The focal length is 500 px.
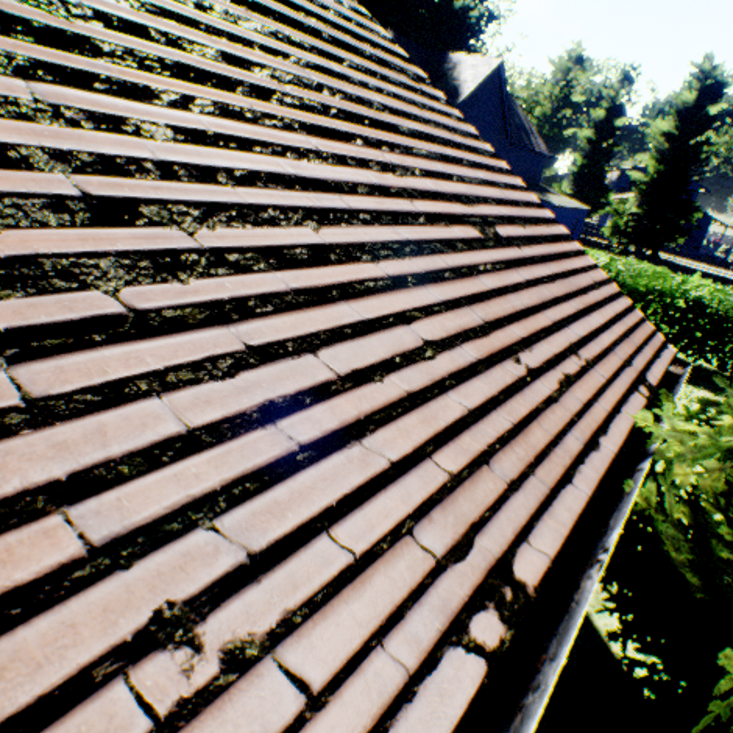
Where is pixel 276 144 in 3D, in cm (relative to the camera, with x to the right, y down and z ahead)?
(-44, -110, 238)

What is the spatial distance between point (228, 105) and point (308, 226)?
69 centimetres

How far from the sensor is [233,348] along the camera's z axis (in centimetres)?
168

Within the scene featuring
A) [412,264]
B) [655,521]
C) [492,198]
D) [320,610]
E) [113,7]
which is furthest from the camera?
[492,198]

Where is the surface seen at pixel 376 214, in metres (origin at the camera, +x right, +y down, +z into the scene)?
(0.06, -0.85, 2.74)

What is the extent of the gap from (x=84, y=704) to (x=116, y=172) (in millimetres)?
1510

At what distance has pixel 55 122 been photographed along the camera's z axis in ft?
5.17

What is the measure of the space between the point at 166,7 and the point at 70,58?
802 millimetres

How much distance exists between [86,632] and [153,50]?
2189 mm

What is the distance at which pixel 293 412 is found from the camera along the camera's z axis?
174 centimetres

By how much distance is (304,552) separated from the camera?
1537 millimetres

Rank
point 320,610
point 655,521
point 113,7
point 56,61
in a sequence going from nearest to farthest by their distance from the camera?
point 320,610 < point 56,61 < point 113,7 < point 655,521

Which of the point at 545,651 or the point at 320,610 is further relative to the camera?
the point at 545,651

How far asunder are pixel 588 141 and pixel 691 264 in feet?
59.5

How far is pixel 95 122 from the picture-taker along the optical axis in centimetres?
169

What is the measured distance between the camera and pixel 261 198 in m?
2.12

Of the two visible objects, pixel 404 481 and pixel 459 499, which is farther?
pixel 459 499

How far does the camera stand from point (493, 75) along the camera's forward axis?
31.2m

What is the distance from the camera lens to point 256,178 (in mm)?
2159

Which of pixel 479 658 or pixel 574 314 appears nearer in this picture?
pixel 479 658

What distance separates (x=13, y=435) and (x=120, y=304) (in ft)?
1.56

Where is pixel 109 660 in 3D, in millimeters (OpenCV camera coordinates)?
(-554, 630, 1104)

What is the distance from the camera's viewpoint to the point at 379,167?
3.03 meters
